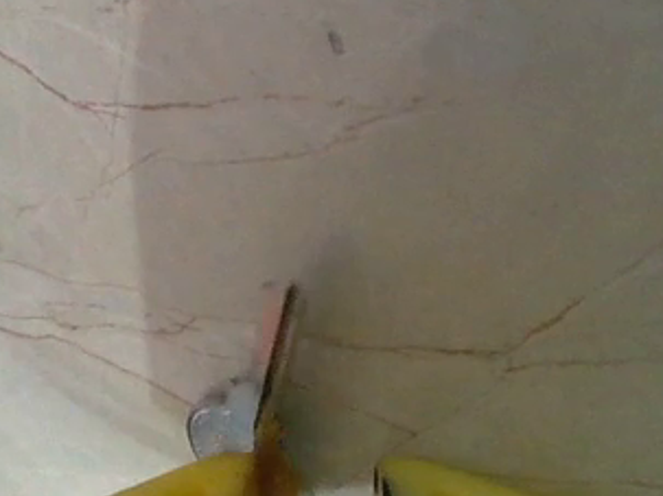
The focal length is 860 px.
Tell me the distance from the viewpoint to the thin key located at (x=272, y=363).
0.091 m.
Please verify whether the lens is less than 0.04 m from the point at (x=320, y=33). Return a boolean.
False
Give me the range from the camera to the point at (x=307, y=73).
0.075 m.
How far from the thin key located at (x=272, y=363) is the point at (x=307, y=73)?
0.032 m.
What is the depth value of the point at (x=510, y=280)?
0.078 m.
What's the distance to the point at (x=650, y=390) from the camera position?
0.078 m.
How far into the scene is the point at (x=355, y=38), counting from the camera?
0.072 m.
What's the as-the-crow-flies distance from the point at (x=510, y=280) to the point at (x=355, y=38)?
0.026 m.
